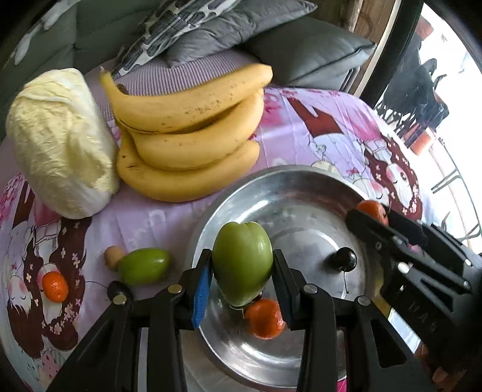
<question>Estimate the distance between the camera and the oval green fruit at x=241, y=248.</question>
<answer>100 millimeters.</answer>
<question>Exceeds 60 millimeters in width: the oval green fruit at x=241, y=248? Write 1 for yes and 0 for no.</question>
<answer>0</answer>
